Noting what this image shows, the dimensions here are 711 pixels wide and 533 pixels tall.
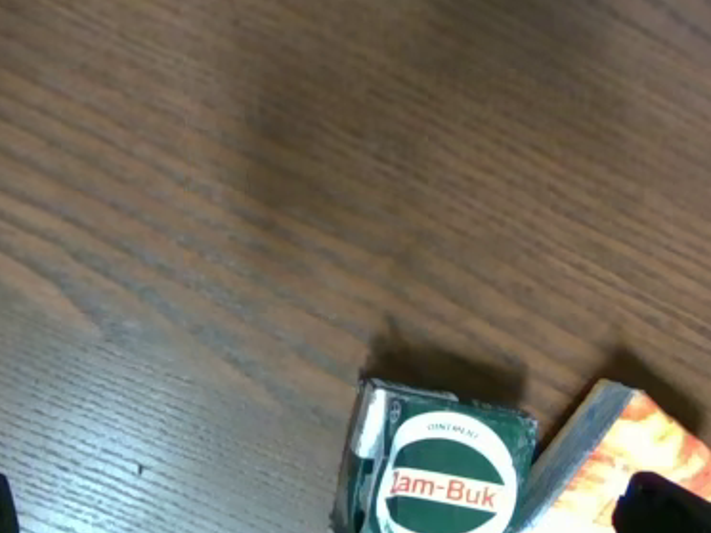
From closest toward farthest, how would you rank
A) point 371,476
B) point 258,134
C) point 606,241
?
point 371,476, point 258,134, point 606,241

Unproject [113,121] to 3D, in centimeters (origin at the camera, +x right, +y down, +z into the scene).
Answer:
(-9.0, -5.4, 22.5)

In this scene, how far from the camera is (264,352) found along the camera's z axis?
23.4cm

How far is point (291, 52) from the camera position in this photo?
23.6cm

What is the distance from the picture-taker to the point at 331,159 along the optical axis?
0.781 feet

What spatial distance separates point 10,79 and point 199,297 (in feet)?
0.345

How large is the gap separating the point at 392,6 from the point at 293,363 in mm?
142

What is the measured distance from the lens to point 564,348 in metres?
0.253

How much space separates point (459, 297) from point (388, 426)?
0.201 ft

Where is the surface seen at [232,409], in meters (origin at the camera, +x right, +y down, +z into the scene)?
(-0.047, 0.055, 0.232)

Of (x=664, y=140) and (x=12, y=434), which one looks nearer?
(x=12, y=434)

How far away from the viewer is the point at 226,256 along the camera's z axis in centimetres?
23.2

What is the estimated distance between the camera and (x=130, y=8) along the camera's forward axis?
0.742 feet

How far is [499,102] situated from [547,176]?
3.5 centimetres

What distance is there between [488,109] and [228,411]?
0.154 metres

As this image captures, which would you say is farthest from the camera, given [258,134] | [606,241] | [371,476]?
[606,241]

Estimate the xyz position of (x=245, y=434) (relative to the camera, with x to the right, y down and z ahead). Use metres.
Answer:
(-0.042, 0.065, 0.233)

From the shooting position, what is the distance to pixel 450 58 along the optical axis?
0.245 meters

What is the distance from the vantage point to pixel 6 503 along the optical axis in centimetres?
8.9

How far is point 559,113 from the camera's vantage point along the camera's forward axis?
9.92 inches

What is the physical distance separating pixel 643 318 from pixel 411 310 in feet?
0.313

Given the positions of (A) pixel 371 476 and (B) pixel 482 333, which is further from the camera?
(B) pixel 482 333
